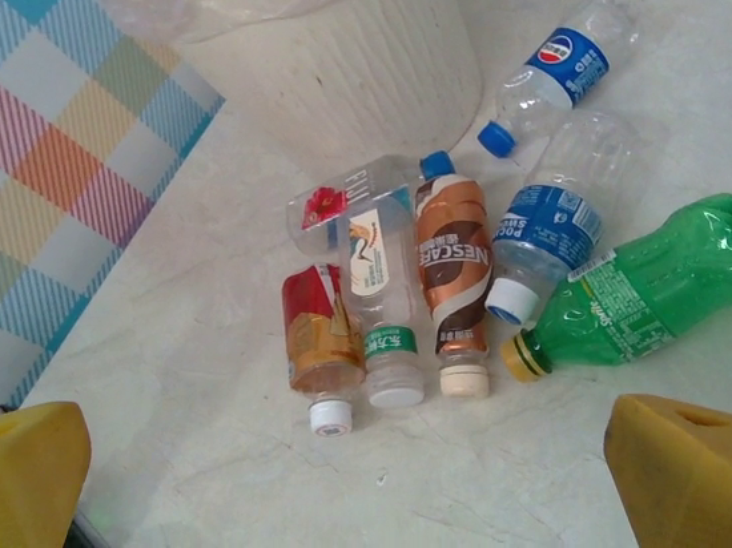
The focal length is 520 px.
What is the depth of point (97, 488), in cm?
51.1
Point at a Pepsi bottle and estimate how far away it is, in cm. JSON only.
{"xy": [558, 68], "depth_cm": 42.2}
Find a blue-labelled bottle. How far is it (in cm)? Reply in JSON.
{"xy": [549, 229], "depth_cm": 33.8}
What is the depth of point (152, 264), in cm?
68.1
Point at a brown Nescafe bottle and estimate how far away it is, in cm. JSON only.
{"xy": [450, 261], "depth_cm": 37.2}
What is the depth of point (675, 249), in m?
0.288
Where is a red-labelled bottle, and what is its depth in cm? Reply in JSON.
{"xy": [317, 343], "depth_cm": 39.4}
